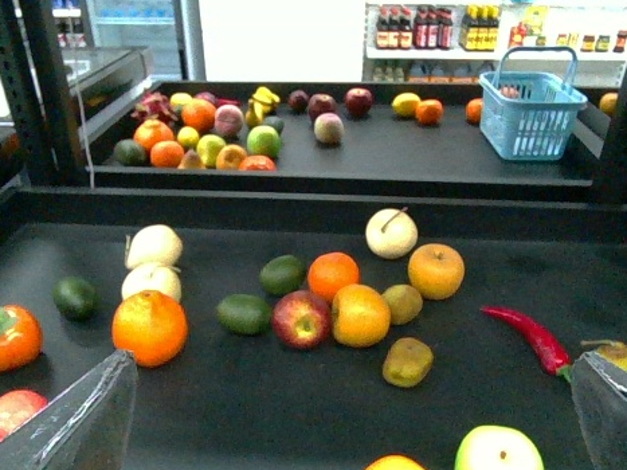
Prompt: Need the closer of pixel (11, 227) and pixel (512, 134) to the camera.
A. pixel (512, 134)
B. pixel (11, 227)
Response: B

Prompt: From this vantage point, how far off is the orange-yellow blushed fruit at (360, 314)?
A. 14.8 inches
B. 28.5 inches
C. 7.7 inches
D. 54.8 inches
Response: B

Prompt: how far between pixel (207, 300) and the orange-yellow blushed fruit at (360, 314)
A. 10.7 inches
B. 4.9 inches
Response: A

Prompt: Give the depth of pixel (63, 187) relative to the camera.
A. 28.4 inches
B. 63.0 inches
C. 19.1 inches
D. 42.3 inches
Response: D

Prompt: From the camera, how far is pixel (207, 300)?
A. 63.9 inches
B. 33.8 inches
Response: B

